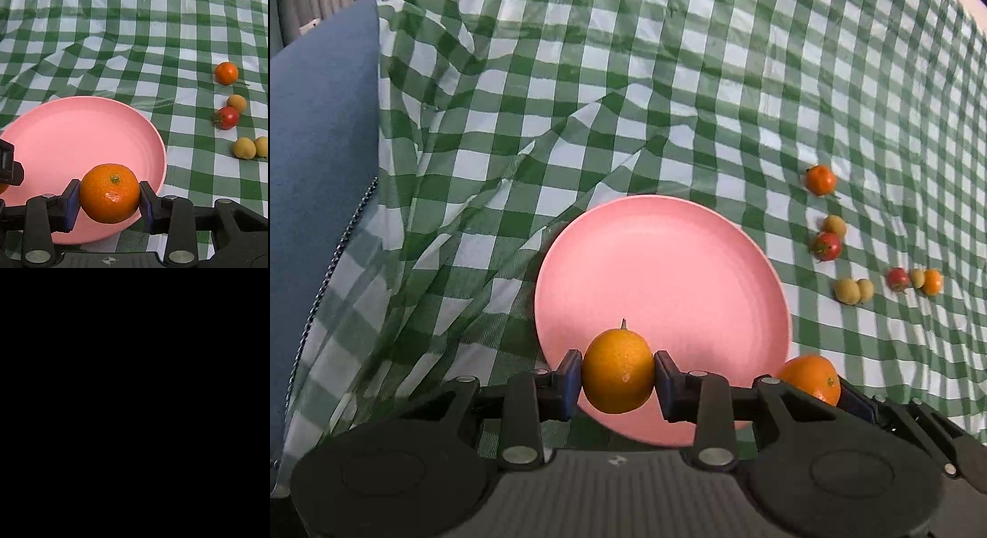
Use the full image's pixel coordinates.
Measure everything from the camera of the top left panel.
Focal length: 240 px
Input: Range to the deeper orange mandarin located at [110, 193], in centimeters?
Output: About 12.1 cm
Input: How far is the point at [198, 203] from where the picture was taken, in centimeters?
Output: About 24.5 cm
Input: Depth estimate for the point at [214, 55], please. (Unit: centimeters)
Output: About 42.4 cm
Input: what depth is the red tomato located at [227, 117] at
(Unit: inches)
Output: About 12.1 in
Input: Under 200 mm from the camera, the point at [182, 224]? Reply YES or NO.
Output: YES
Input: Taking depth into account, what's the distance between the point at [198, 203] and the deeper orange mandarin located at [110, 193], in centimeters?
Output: About 15.4 cm
